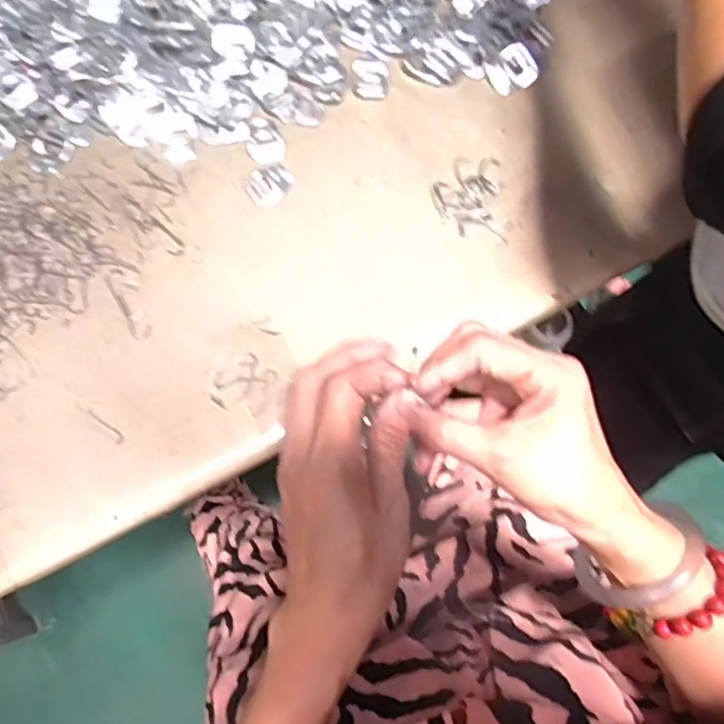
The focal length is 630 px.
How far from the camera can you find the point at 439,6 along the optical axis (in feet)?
1.89

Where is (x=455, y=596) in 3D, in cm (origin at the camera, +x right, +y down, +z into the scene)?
(7.8, 19.9, 54.0)

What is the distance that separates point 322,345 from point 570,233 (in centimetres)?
22.5

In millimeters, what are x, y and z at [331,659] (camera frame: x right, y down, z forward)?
(-14, 130, 271)

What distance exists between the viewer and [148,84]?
1.668 ft

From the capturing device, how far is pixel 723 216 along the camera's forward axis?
35.3 centimetres

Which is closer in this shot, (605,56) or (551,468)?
(551,468)

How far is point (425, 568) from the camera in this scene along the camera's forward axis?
568 mm

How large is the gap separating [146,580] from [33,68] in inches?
33.22

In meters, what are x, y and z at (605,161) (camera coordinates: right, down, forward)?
(0.202, -0.168, 0.560)

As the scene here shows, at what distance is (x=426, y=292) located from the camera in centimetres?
51.0

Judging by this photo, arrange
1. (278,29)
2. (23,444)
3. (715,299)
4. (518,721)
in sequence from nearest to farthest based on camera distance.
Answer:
(518,721) < (23,444) < (715,299) < (278,29)

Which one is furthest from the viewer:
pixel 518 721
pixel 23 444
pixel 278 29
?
pixel 278 29

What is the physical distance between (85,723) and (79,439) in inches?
32.93

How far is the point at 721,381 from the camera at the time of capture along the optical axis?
1.717 feet

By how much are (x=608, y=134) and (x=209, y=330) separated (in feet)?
1.25

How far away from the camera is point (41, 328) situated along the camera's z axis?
0.46m

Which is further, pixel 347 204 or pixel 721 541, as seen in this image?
pixel 721 541

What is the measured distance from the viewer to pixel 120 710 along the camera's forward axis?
101.2 cm

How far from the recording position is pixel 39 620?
1057 mm

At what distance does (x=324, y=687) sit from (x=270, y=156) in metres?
0.41

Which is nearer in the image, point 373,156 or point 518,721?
point 518,721

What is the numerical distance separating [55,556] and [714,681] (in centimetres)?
39.7
